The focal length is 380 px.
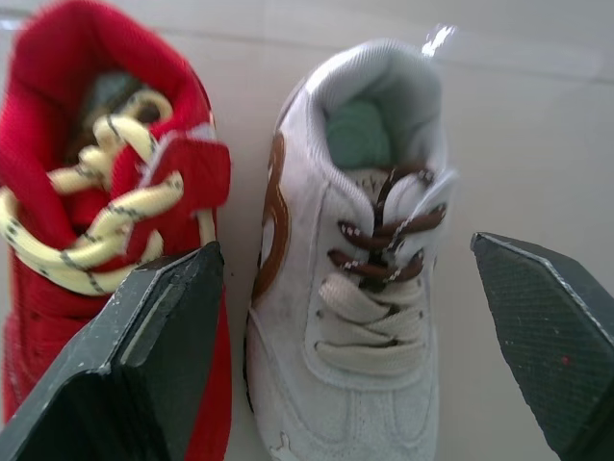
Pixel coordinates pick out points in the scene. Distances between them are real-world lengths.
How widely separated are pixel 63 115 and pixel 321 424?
0.130 metres

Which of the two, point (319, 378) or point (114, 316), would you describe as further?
point (319, 378)

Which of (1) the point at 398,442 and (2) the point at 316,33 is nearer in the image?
(1) the point at 398,442

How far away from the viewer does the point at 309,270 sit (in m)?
0.125

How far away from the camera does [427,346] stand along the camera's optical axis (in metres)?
0.134

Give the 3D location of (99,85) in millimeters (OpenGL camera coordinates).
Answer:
(-63, 45, -115)

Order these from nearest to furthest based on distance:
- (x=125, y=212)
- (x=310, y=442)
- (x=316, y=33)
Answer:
(x=125, y=212) → (x=310, y=442) → (x=316, y=33)

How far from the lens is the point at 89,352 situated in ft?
0.187

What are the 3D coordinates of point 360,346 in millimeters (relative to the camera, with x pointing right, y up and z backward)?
(18, -39, -126)

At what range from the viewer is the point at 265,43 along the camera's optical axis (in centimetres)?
18.1

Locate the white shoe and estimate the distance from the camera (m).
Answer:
[354, 316], 0.123 m

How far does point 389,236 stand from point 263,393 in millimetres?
72

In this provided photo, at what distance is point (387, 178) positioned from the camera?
134 mm

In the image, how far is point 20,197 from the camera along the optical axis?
0.313ft

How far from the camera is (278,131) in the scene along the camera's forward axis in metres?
0.138

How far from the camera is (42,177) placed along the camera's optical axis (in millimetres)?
99

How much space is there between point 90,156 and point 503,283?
0.370ft

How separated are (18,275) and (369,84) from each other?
123mm
